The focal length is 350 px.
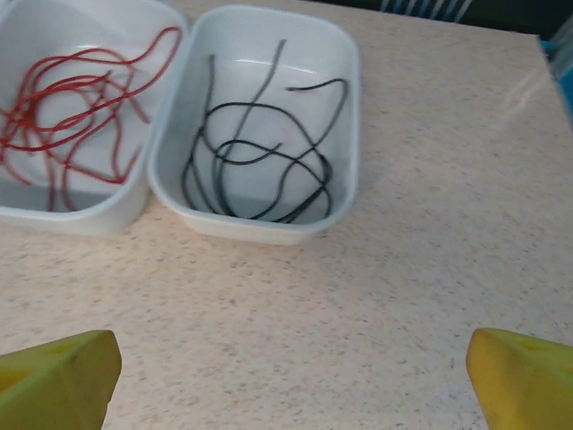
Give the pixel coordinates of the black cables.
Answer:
(246,163)

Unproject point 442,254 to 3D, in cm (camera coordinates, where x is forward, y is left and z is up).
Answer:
(33.4, -14.8, -3.5)

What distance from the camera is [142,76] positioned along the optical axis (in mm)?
379

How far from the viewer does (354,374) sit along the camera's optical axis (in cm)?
28.0

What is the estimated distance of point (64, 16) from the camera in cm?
35.3

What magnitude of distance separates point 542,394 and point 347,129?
278 millimetres

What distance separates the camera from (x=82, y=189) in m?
0.317

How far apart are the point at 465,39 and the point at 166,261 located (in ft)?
1.584

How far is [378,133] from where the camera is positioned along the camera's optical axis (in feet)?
1.276

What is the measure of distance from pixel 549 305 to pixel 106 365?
0.378 m

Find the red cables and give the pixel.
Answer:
(64, 116)

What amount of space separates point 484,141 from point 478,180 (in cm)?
5.9

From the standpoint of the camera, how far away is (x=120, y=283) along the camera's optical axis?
0.947 feet

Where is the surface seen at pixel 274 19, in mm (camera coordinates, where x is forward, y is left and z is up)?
(363, 14, 208)

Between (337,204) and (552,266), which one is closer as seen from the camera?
(337,204)

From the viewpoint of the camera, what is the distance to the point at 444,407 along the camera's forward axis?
27.7cm

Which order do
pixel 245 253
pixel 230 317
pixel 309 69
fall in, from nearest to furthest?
pixel 230 317 < pixel 245 253 < pixel 309 69

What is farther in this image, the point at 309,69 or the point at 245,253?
the point at 309,69

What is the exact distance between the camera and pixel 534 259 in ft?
1.131
